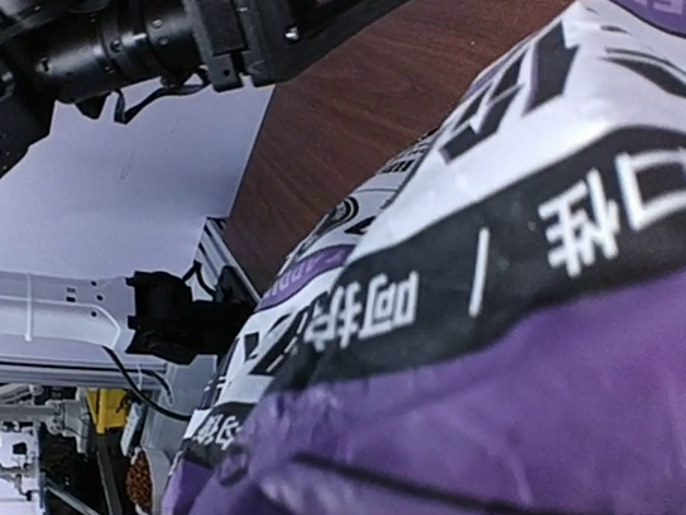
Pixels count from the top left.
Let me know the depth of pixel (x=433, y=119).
around 38.7 centimetres

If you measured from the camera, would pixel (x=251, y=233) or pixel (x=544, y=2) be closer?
pixel (x=544, y=2)

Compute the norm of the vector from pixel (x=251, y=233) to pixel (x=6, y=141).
around 38.5 centimetres

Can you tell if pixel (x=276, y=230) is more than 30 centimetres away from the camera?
yes

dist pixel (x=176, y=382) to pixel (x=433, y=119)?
around 58.3 centimetres

